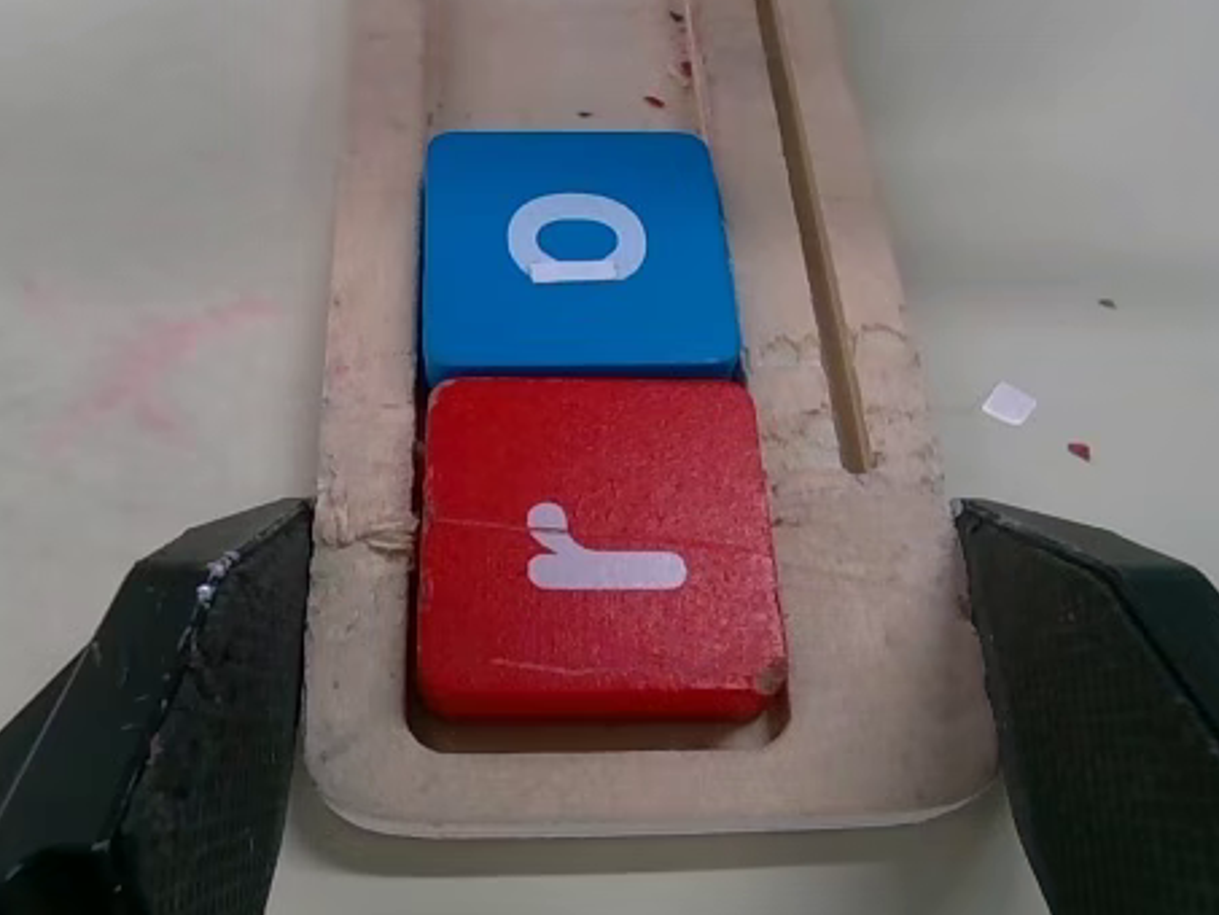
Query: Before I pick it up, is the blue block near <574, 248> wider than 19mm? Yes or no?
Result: Yes
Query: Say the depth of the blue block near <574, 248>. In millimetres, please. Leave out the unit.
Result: 109
